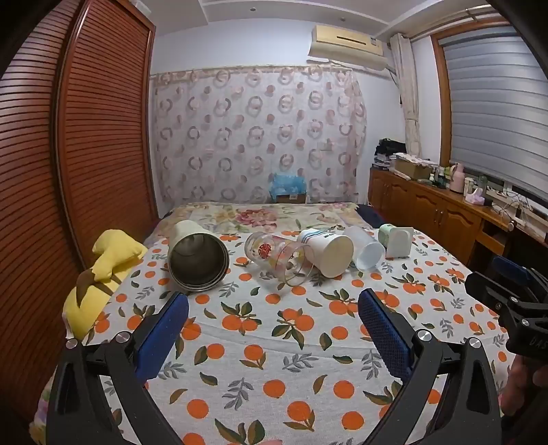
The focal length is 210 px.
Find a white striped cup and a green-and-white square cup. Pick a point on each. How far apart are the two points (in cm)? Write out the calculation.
White striped cup: at (327, 252), depth ≈ 30.7 cm
Green-and-white square cup: at (397, 241), depth ≈ 36.8 cm
Difference in the image plane ≈ 16.7 cm
Depth difference = 36.8 − 30.7 = 6.1 cm
Straight-line distance = √(difference in the image plane² + depth difference²) = √(16.7² + 6.1²) = 17.8 cm
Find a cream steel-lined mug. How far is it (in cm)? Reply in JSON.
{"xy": [197, 260], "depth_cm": 33.1}
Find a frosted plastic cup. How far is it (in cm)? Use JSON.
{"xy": [366, 252], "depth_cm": 32.6}
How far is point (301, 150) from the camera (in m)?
2.095
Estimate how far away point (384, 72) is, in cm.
170.7
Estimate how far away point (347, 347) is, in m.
0.204
